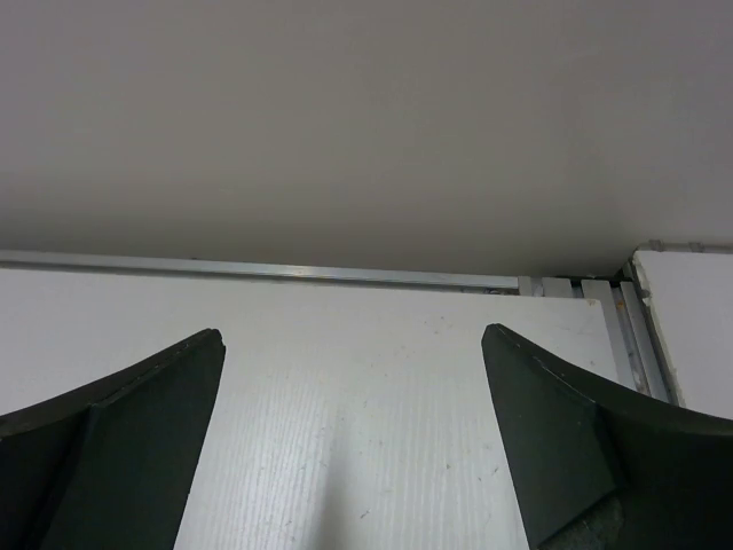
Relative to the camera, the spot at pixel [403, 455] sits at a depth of 26.0 cm.
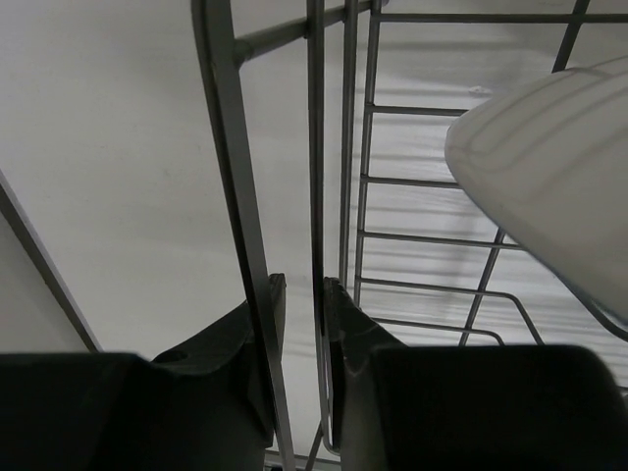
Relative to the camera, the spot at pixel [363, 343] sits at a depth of 8.0 cm.
